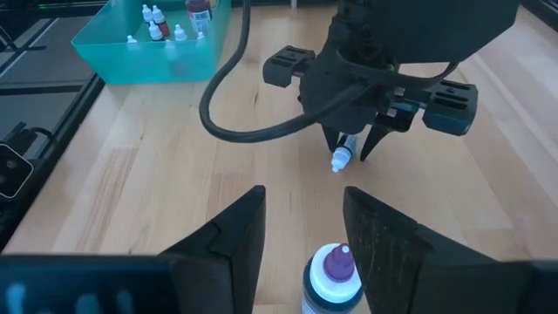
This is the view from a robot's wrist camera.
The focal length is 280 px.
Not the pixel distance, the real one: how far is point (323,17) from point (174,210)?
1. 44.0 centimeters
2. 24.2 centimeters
1.
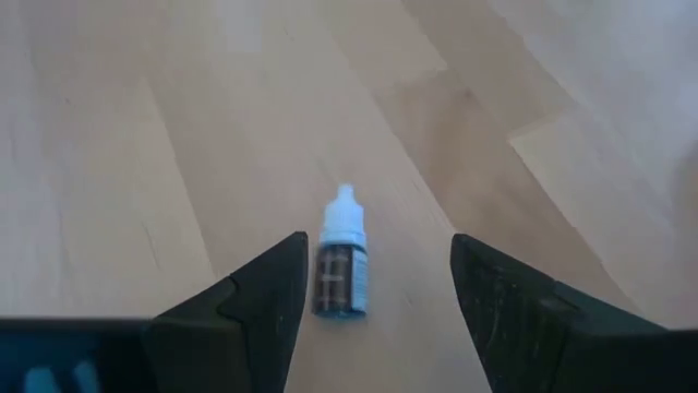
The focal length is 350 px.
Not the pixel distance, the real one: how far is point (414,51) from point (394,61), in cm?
1.4 centimeters
